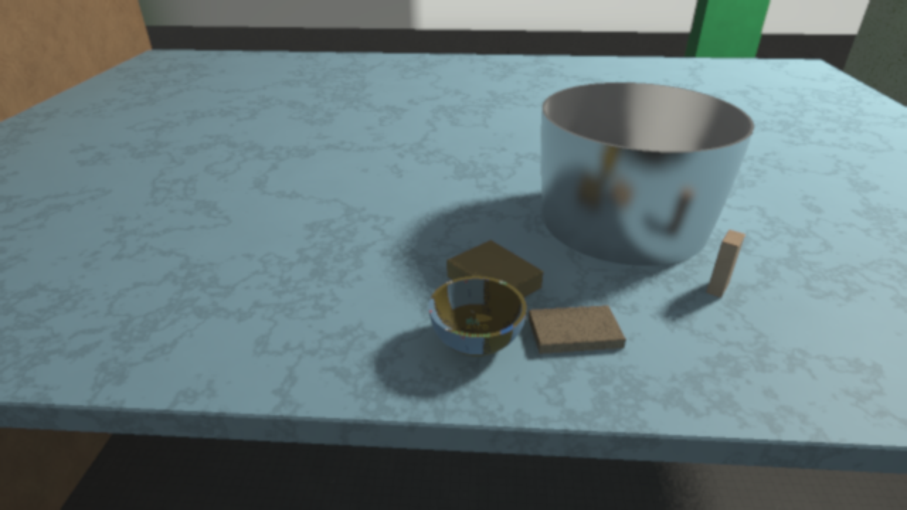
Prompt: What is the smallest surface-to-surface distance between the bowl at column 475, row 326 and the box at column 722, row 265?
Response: Around 7.7 in.

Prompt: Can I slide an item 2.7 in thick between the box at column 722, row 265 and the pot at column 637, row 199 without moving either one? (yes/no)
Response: No.

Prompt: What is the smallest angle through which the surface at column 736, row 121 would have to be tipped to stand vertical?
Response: Around 2°.

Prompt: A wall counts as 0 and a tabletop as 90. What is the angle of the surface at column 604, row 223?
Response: Around 6°.

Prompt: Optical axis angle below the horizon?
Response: Around 33°.

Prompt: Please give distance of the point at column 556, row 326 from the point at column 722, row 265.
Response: Around 6.8 in.

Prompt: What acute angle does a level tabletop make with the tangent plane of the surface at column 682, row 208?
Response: Around 84°.

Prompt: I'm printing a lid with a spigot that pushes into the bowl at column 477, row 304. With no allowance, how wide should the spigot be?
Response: Around 3.0 in.

